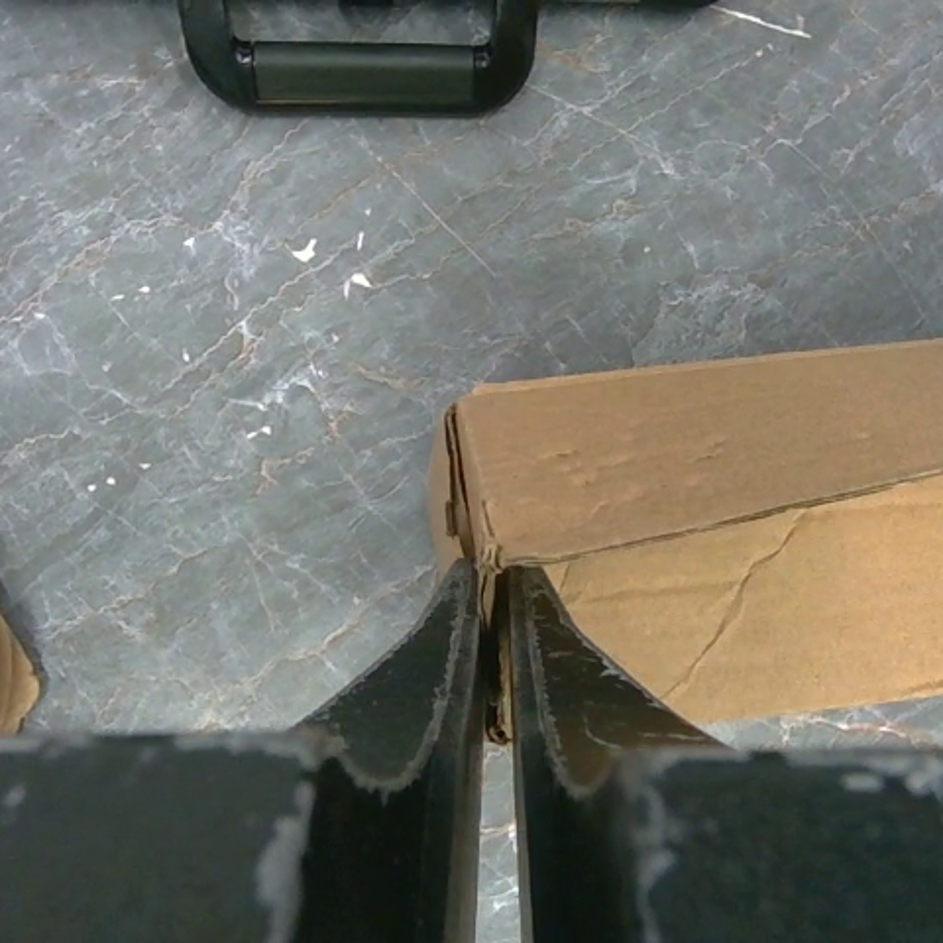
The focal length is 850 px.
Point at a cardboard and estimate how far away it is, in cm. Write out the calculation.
Location: (833, 529)
Endpoints: (872, 348), (908, 696)
Apparent span = √((908 - 872)² + (696 - 348)²) = 350 px
Actual span ≈ 7.3 cm
Distance = focal length · actual span / apparent span = 850 · 7.3 / 350 = 17.7 cm
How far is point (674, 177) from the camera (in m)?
0.37
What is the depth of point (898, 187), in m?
0.39
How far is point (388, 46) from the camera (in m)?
0.34
